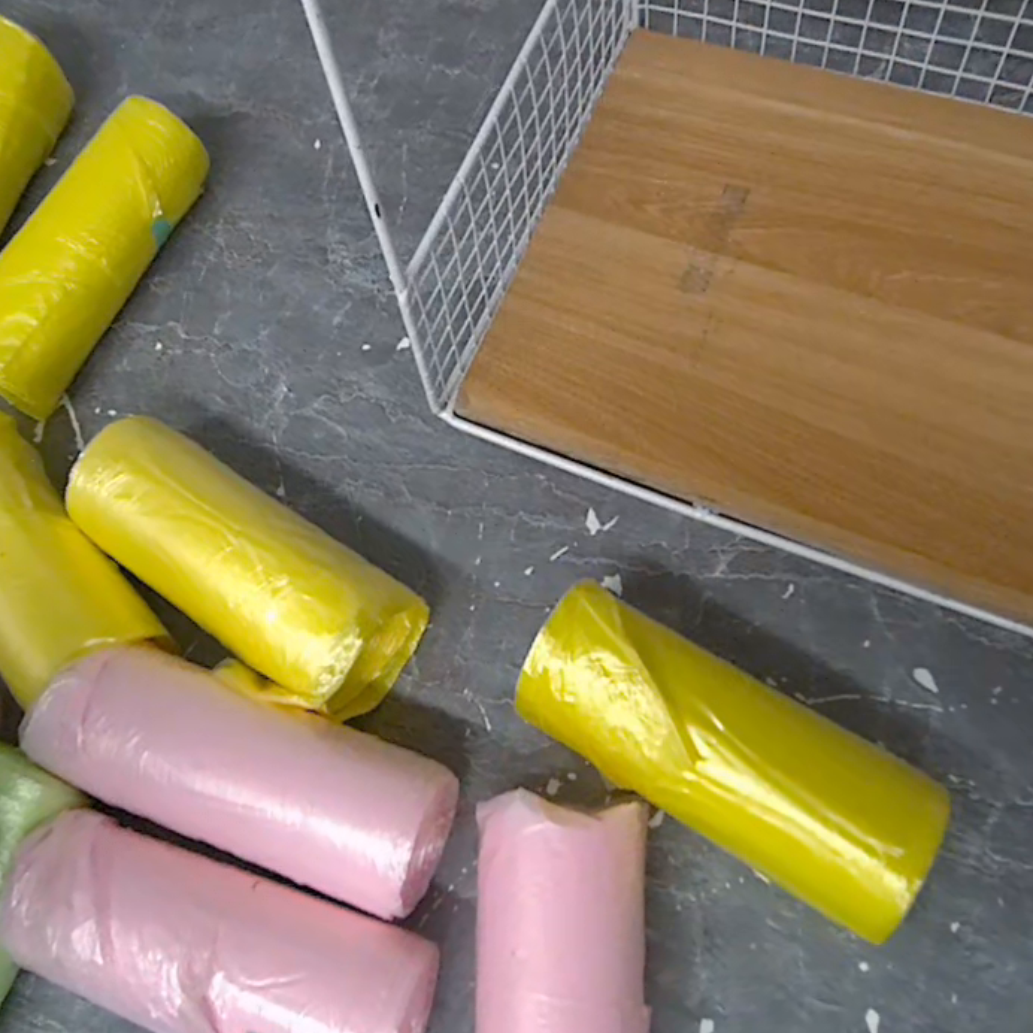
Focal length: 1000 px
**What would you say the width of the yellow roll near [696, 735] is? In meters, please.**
0.046

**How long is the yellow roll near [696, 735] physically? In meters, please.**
0.128

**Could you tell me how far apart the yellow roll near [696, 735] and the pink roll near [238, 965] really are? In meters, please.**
0.151

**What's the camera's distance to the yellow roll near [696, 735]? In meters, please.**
0.301

